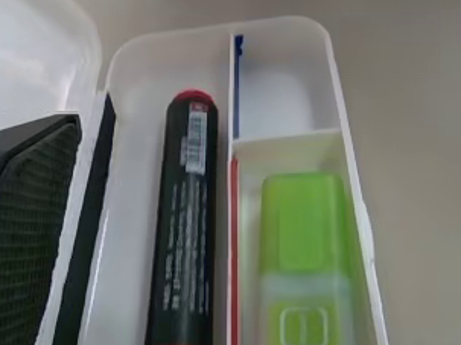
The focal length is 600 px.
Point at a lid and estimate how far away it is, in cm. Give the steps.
Position in the image: (302, 205)
Opposite edges: (262, 224), (346, 224)
Apparent span = 346 − 262 = 84 px
Physical span ≈ 2.5 cm
Distance = focal length × physical span ÷ apparent span = 600 × 2.5 ÷ 84 = 17.9 cm
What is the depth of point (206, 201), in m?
0.191
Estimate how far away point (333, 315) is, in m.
0.159
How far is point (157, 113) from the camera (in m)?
0.242
